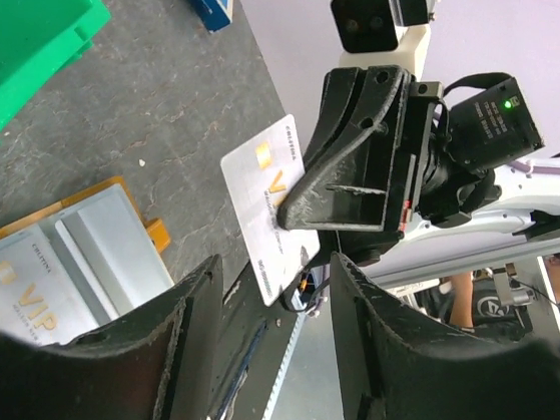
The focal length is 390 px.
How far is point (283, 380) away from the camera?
17.52 inches

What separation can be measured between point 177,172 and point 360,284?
0.983 feet

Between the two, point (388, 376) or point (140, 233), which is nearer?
point (388, 376)

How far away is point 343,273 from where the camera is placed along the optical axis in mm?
123

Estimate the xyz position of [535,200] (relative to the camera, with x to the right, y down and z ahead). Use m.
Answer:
(0.286, -0.010, 0.435)

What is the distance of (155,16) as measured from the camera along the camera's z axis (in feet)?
1.395

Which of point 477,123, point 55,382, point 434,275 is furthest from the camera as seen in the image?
point 434,275

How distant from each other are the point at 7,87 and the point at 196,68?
347mm

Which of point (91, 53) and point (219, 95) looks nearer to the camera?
point (91, 53)

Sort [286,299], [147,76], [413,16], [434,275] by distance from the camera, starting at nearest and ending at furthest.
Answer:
[413,16] < [147,76] < [286,299] < [434,275]

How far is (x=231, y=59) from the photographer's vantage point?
0.590 m

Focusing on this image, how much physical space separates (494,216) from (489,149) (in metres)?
0.242

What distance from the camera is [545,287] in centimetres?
94.8

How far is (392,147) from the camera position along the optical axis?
0.791ft

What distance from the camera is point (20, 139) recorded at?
238 millimetres

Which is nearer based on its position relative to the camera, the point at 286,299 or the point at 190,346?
the point at 190,346

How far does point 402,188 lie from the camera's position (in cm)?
24.2

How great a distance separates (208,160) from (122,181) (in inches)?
5.85

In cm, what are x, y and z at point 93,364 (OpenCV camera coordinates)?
(-2.1, 1.7, 4.4)

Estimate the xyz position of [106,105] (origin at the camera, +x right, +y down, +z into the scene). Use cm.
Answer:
(-14.0, -8.4, 31.6)

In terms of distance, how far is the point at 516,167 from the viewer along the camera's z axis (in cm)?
40.3

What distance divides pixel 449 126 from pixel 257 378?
0.971ft

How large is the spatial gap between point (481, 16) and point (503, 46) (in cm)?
6.1
